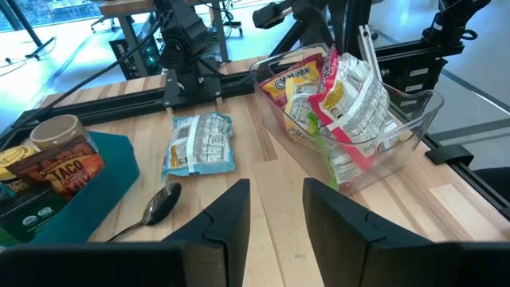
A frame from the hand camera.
how to center the jaws on the teal bin at (72, 227)? left or right, up or down, how much
[m] A rough figure will do. Answer in JSON. Positive means right and down.
Answer:
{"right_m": -0.24, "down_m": 0.15}
how much distance between gripper fingers and the small packet at (199, 155)
[m] A rough figure will do. Answer in JSON.
Answer:
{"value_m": 0.30}
If the hand keeps moving straight where it points, how far until the fingertips are level with the teal bin at (72, 227) in m? A rough figure will do. Answer in JSON.
Answer:
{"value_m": 0.16}
